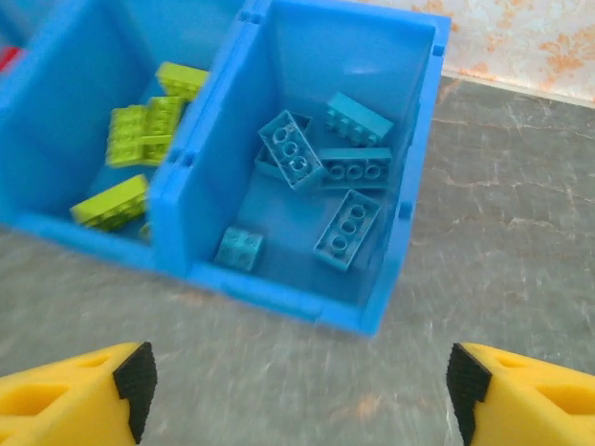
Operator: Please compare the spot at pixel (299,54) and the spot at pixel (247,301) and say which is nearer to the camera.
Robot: The spot at pixel (247,301).
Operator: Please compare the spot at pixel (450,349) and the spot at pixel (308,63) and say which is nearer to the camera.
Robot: The spot at pixel (450,349).
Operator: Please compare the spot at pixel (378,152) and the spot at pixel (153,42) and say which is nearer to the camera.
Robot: The spot at pixel (378,152).
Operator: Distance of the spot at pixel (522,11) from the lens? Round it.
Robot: 0.35 m.
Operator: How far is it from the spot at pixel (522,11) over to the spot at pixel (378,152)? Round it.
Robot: 0.20 m.
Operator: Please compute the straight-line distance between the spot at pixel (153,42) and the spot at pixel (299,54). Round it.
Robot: 0.16 m.
